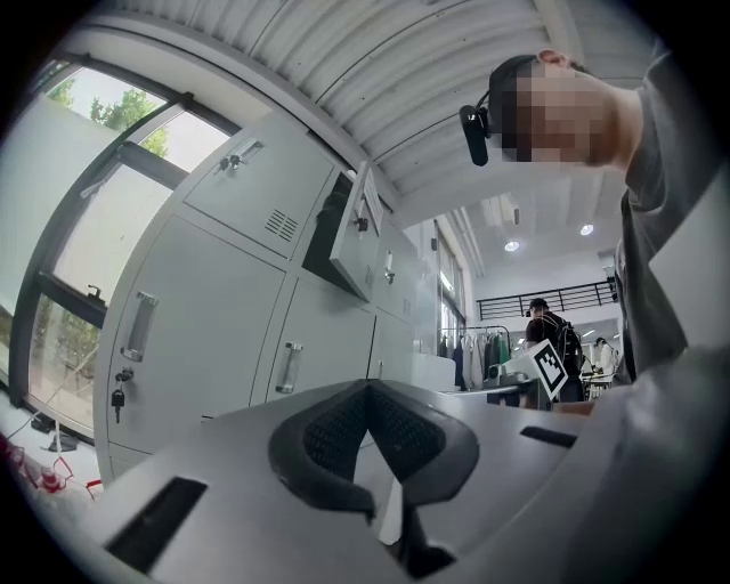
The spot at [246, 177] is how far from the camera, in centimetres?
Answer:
The estimated depth of the spot at [246, 177] from the camera is 30.5 cm.
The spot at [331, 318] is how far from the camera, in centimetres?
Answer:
The estimated depth of the spot at [331, 318] from the camera is 44.0 cm.
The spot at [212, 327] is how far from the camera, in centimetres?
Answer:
The estimated depth of the spot at [212, 327] from the camera is 24.0 cm.
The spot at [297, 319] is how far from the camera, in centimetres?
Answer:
The estimated depth of the spot at [297, 319] from the camera is 36.8 cm.
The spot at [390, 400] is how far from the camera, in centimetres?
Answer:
The estimated depth of the spot at [390, 400] from the camera is 8.3 cm.
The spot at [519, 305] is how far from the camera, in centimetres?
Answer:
The estimated depth of the spot at [519, 305] from the camera is 480.1 cm.
